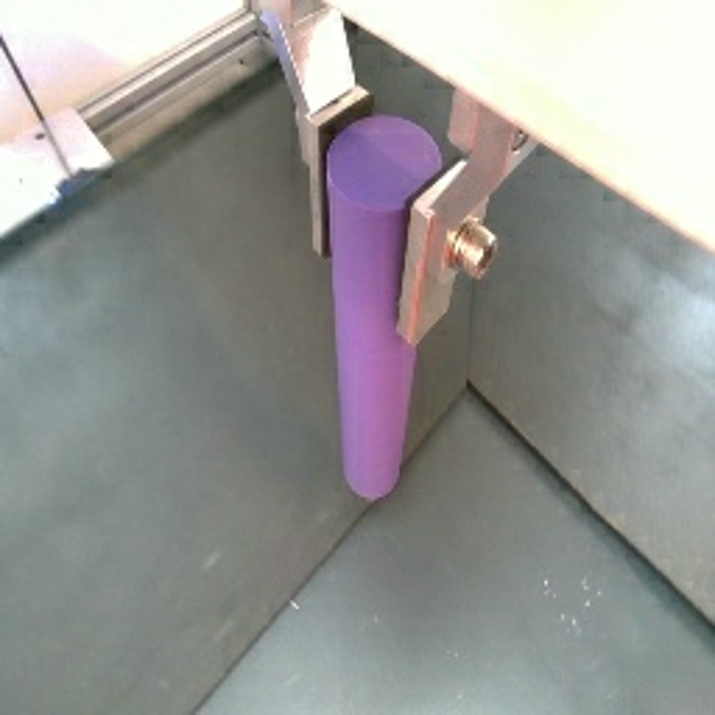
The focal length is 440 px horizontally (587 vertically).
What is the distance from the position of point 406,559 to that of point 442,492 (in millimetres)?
45

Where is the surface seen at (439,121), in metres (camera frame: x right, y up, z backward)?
(0.065, 0.129, -0.313)

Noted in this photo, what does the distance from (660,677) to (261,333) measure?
0.281m

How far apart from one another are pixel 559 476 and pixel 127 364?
0.289m

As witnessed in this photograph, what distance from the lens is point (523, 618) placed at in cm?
27.4

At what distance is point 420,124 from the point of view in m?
0.308

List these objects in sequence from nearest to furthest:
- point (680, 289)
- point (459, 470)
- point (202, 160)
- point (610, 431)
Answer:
point (202, 160)
point (680, 289)
point (610, 431)
point (459, 470)

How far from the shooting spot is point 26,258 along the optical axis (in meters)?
0.209

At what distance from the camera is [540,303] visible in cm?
31.0

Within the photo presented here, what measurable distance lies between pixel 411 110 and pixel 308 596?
0.845 feet

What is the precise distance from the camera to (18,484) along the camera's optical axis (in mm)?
211

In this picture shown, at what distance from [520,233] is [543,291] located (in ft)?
0.119

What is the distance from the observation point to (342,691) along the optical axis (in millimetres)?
262

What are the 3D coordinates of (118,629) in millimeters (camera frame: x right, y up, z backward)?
(-125, -110, -235)

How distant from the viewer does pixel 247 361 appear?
26.0cm

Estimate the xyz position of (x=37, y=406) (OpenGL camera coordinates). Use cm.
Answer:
(-15.3, -1.7, -21.4)

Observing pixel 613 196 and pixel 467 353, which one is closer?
pixel 613 196

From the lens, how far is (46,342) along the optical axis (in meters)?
0.214

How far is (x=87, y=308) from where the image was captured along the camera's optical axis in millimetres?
221

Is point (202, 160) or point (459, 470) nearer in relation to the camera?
point (202, 160)

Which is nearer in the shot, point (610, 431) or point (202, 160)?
point (202, 160)

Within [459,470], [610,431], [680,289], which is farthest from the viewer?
[459,470]

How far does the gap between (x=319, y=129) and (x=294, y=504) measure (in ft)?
0.635
